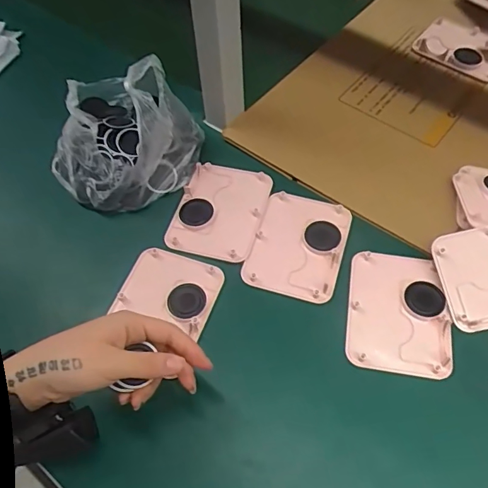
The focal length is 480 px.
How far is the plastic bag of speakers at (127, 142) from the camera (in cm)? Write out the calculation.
Edges: (135, 62), (135, 211)
Real size ~ 17.8 cm
Size in pixels = 211 - 62 = 149 px
Distance = focal length * real size / size in pixels = 480 * 17.8 / 149 = 57.3 cm
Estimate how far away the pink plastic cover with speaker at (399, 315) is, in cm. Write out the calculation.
Edges: (399, 255), (399, 373)
Real size ~ 11.7 cm
Size in pixels = 373 - 255 = 118 px
Distance = focal length * real size / size in pixels = 480 * 11.7 / 118 = 47.6 cm
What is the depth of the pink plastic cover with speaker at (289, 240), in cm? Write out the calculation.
Edges: (310, 198), (284, 295)
Real size ~ 10.9 cm
Size in pixels = sqrt((310 - 284)**2 + (295 - 198)**2) = 100 px
Distance = focal length * real size / size in pixels = 480 * 10.9 / 100 = 52.3 cm
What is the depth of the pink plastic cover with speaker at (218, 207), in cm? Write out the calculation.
Edges: (233, 168), (201, 256)
Real size ~ 10.8 cm
Size in pixels = sqrt((233 - 201)**2 + (256 - 168)**2) = 94 px
Distance = focal length * real size / size in pixels = 480 * 10.8 / 94 = 55.1 cm
